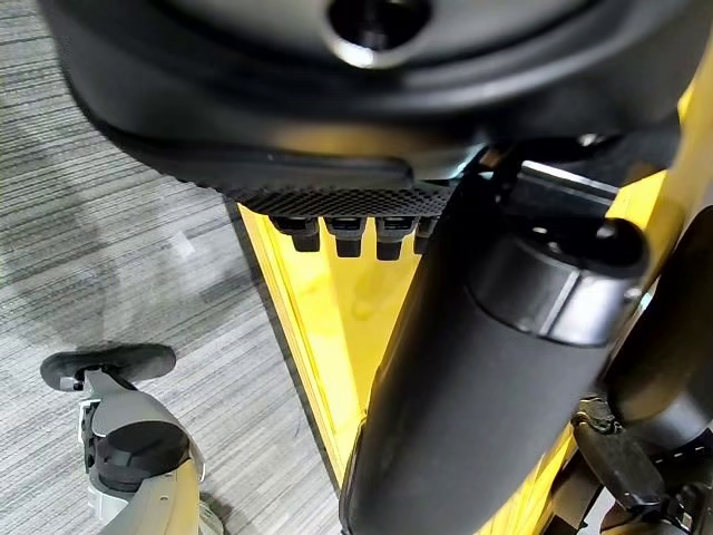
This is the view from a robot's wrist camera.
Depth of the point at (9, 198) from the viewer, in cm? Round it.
41 centimetres
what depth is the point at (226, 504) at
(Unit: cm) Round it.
78 centimetres
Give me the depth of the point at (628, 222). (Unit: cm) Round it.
6 centimetres
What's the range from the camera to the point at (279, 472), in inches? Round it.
34 inches
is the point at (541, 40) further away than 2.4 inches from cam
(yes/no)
No
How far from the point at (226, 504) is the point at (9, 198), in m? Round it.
0.73 metres
